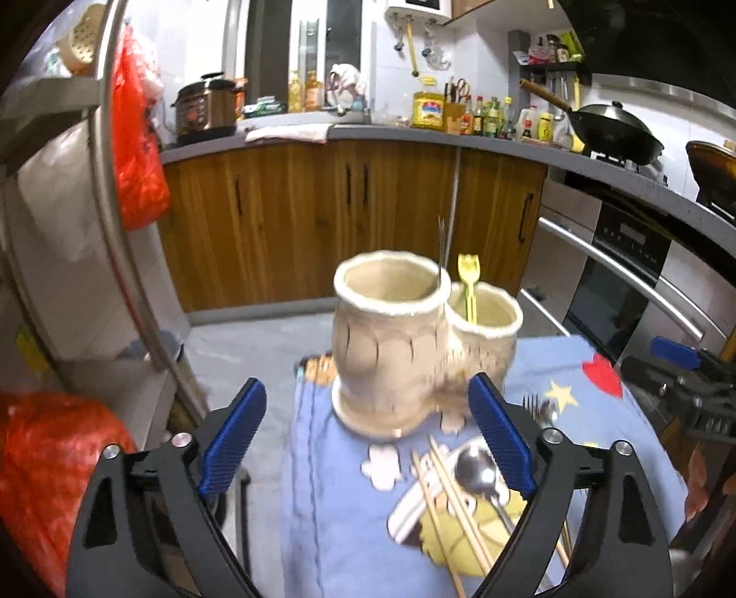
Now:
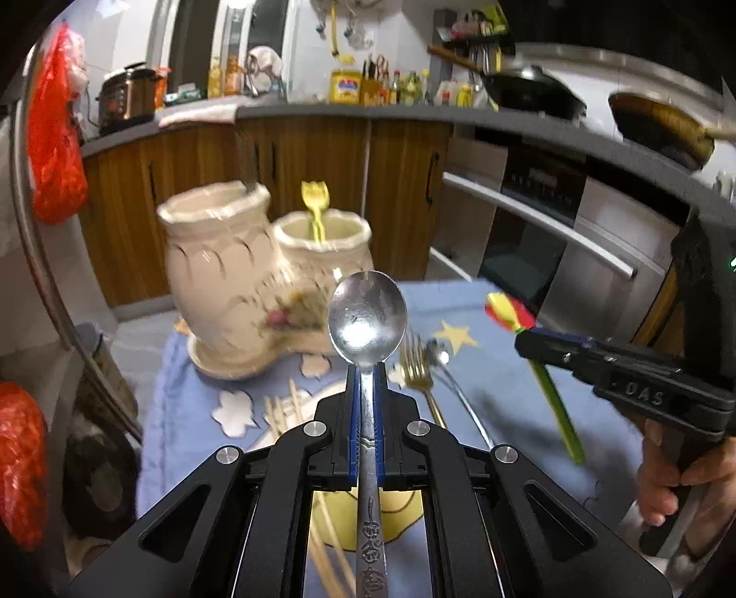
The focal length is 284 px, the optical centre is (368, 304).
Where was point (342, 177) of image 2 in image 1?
[432, 203]
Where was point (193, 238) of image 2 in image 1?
[387, 325]
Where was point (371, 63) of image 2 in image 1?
[453, 86]
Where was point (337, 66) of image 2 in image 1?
[420, 88]
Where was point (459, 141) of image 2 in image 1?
[554, 185]
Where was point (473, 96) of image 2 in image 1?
[553, 125]
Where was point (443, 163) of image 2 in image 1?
[536, 205]
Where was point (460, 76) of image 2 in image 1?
[539, 103]
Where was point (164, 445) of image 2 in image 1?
[314, 499]
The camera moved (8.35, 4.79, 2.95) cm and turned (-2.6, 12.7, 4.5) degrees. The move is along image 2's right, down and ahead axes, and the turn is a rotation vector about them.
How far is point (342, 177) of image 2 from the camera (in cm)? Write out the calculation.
Same point in image 1: (432, 203)
Lens distortion: too large to triangulate
Estimated depth: about 105.2 cm
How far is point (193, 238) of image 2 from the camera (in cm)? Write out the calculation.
Same point in image 1: (387, 325)
Lens distortion: too large to triangulate
Estimated depth: about 15.0 cm
